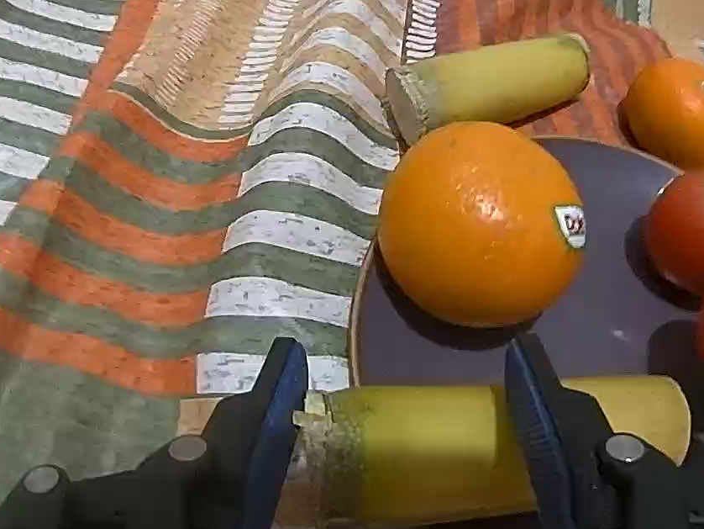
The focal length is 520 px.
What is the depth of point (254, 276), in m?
0.155
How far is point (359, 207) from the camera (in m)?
0.191
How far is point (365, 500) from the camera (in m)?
0.104
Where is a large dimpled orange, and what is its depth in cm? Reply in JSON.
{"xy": [481, 235], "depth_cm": 13.6}
